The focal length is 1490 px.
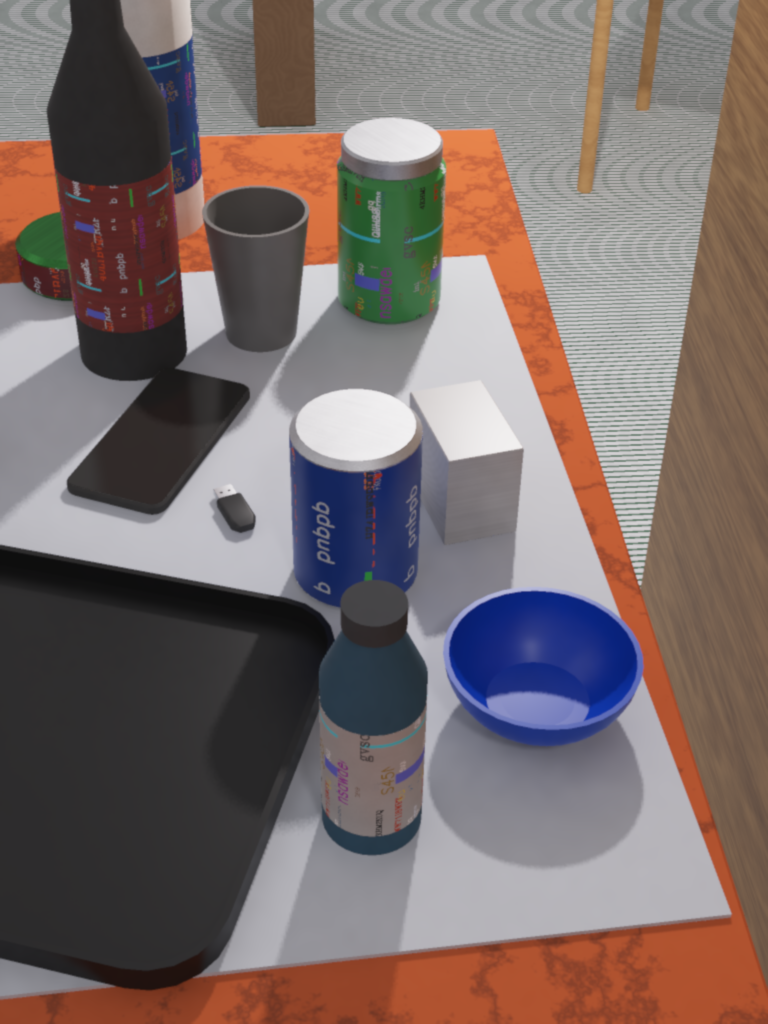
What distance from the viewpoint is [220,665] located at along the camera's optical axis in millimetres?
825

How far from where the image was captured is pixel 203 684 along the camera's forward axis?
81.4 centimetres

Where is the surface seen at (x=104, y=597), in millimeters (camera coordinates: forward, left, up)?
(866, 163, -50)

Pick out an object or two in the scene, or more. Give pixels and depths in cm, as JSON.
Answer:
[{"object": "bottle", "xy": [372, 723], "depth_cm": 67.0}, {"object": "phone", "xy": [159, 441], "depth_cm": 97.3}]

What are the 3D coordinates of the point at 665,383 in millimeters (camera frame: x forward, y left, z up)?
(2234, -422, 193)

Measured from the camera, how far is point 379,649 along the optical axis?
0.66 meters

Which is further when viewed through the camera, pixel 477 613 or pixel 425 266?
pixel 425 266

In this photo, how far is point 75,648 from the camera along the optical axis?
83.4 centimetres

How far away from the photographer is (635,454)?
209.8cm

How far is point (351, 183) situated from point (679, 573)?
2.347 ft

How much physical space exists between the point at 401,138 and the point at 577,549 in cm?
33.2

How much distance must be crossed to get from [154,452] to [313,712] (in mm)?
252

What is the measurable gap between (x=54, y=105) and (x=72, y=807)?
445 millimetres

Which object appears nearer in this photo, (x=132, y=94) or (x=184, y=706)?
(x=184, y=706)

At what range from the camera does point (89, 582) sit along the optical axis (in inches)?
34.47

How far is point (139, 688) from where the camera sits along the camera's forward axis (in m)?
0.81

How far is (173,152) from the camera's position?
3.773ft
